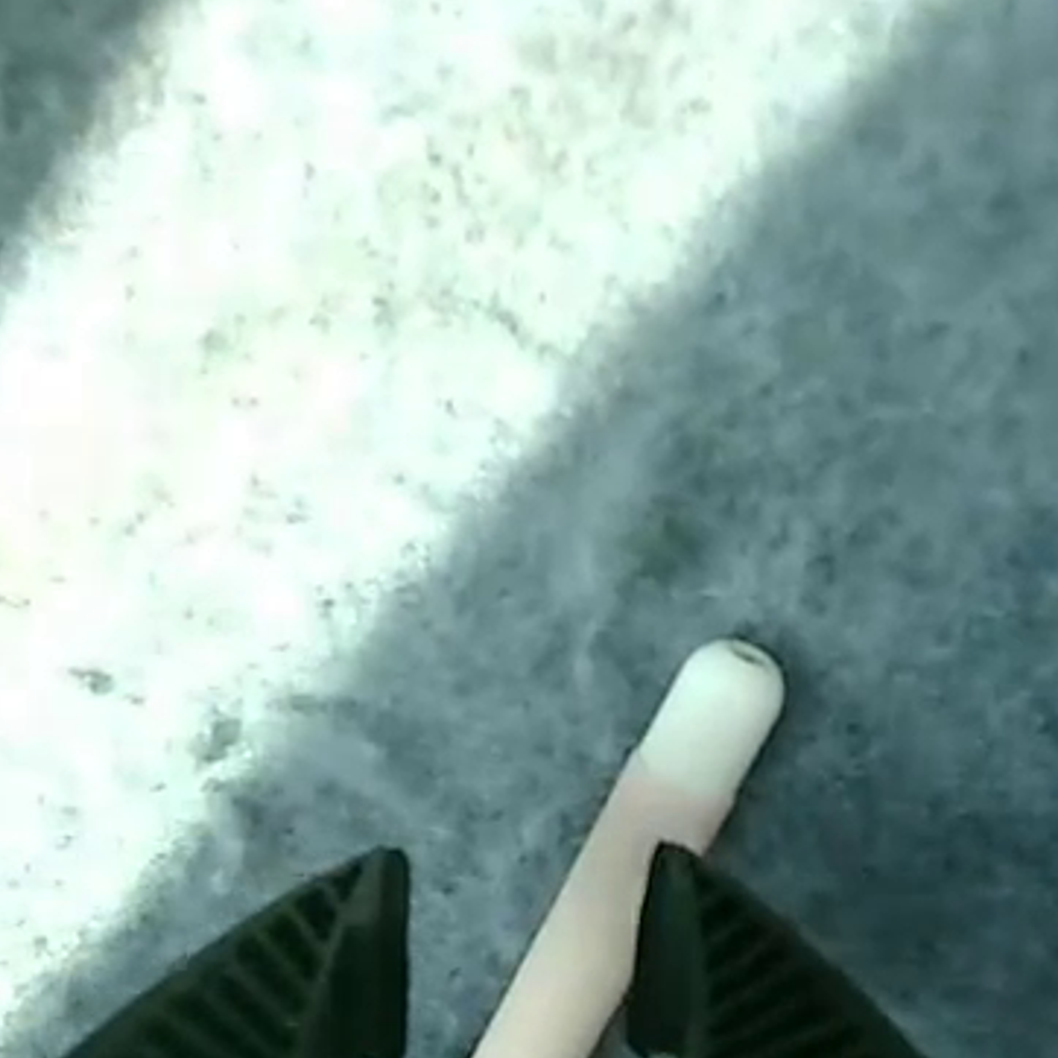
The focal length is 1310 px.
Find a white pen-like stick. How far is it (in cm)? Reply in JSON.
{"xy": [685, 773], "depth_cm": 13.9}
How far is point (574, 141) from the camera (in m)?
0.127
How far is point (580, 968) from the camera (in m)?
0.148
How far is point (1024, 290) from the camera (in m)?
0.128
